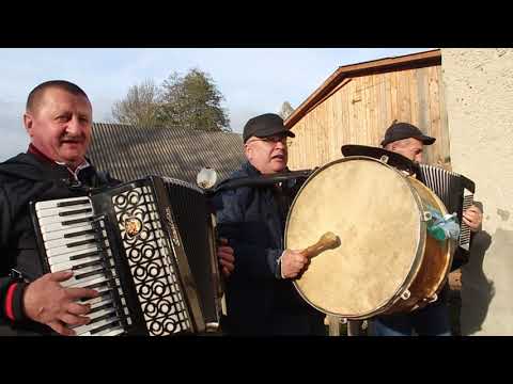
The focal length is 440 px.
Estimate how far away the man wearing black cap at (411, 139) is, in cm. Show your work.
Opposite edges: (389, 125), (432, 144)
Real size ≈ 30.7 cm
Size in the image = √((432 − 389)² + (144 − 125)²) = 47 px
Distance = focal length × real size ÷ size in the image = 440 × 30.7 ÷ 47 = 287.4 cm
